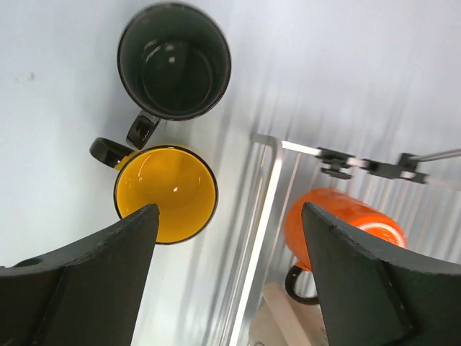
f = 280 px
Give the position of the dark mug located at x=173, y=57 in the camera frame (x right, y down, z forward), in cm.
(-6.2, -12.3, 29.3)
